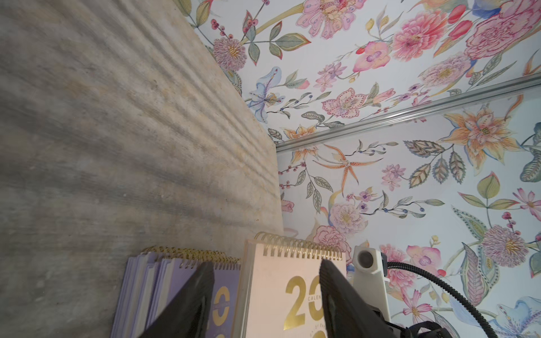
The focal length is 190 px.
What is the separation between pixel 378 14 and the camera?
1.374 ft

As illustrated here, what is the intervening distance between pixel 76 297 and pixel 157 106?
206 mm

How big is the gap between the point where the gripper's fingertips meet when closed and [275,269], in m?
0.073

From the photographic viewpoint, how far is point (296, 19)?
0.413 meters

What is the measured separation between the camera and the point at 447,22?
1.478 feet

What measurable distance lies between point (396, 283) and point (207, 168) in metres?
0.662

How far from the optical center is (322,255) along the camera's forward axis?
8.56 inches

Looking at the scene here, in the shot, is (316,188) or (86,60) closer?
(86,60)

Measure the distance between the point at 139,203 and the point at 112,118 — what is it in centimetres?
9.0

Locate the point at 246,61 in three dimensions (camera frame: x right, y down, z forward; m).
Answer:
(-0.055, -0.252, 0.492)

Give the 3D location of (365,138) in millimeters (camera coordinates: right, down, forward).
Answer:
(401, -101, 777)

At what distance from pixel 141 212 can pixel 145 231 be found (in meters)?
0.021

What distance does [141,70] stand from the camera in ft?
0.814

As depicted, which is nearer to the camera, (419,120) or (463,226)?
(463,226)

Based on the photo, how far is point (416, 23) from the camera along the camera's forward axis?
1.462ft

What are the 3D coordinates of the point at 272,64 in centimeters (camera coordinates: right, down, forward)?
(1.2, -25.3, 50.8)

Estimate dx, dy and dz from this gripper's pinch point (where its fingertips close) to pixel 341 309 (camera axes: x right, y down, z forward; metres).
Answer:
(0.028, 0.000, -0.024)

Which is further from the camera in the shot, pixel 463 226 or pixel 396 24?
pixel 463 226

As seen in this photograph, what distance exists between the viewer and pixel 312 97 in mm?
632

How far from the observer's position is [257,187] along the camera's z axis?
1.788ft

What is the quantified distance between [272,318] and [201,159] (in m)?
0.247

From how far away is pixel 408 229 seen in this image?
62.5cm

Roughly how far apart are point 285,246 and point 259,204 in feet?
1.190

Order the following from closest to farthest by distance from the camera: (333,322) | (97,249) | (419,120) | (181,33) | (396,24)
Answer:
(333,322), (97,249), (181,33), (396,24), (419,120)

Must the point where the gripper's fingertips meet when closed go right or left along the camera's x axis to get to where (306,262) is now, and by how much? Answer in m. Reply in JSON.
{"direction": "right", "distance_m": 0.040}

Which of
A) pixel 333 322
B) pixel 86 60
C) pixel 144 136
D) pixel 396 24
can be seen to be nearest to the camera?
pixel 333 322

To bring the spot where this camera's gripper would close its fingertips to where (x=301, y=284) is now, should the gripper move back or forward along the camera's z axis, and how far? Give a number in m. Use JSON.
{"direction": "forward", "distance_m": 0.090}
